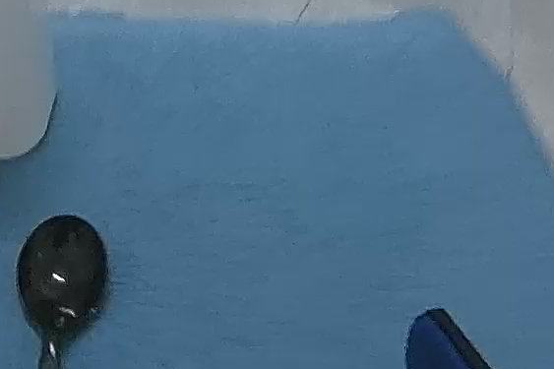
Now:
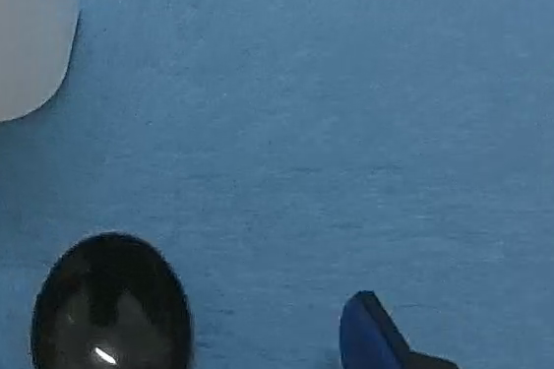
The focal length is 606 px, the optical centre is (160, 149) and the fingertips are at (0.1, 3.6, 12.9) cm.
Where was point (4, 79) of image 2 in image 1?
[3, 131]
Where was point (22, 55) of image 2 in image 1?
[15, 116]
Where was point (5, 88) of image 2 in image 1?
[4, 137]
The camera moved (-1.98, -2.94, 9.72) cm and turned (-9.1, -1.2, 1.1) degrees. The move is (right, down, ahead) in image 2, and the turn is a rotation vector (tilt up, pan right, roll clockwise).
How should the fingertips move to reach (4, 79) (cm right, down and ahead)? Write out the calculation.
In image 1: (3, 131)
Lens distortion: small
Without the rotation = (3, 131) rotated by (9.1, 1.2, -1.1) degrees = (13, 37)
Parallax in y = 37 - 79 = -42 px
Pixels from centre = 37 - 149 = -112 px
Depth = (focal length * move down - pixels from centre * move ahead) / parallax = (606 * (-2.94) - (-112) * 9.72) / (-42) = (-1781.64 - (-1088.64)) / (-42) = -693 / (-42) = 16.5 cm
Right of the camera ≈ -4.4 cm
Down from the camera ≈ -2.0 cm
From the fingertips = (right, down, depth) - fingertips = (-4.4, -2.0, 16.5) - (0.1, 3.6, 12.9) = (-4.5, -5.6, 3.6) cm
Between the fingers? no
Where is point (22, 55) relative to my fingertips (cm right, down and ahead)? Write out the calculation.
In image 1: (15, 116)
Lens distortion: small
Without the rotation = (15, 116) rotated by (9.1, 1.2, -1.1) degrees = (24, 21)
Parallax in y = 21 - 55 = -34 px
Pixels from centre = 21 - 149 = -128 px
Depth = (focal length * move down - pixels from centre * move ahead) / parallax = (606 * (-2.94) - (-128) * 9.72) / (-34) = (-1781.64 - (-1244.16)) / (-34) = -537.48 / (-34) = 15.8 cm
Right of the camera = (x - centre x) * depth / focal length = (22 - 160) * 15.8 / 606 = -3.6 cm
Down from the camera = (y - centre y) * depth / focal length = (55 - 149) * 15.8 / 606 = -2.5 cm
From the fingertips = (right, down, depth) - fingertips = (-3.6, -2.5, 15.8) - (0.1, 3.6, 12.9) = (-3.7, -6.1, 2.9) cm
Between the fingers? no
